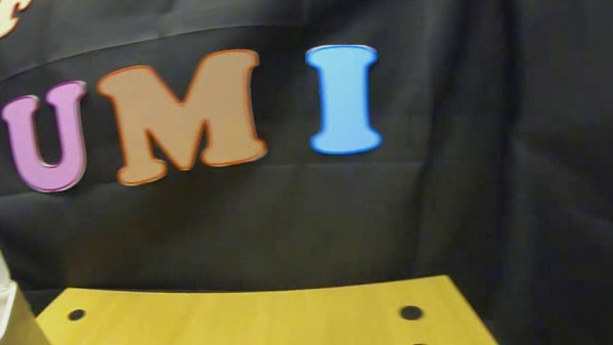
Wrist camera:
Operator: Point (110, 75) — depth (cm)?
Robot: 69.9 cm
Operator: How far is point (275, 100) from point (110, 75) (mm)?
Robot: 426 mm
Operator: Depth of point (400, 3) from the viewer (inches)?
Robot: 31.2 in
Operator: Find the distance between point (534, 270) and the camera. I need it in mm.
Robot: 817 mm
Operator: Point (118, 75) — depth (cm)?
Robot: 70.3 cm
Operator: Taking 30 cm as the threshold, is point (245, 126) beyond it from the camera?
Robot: yes
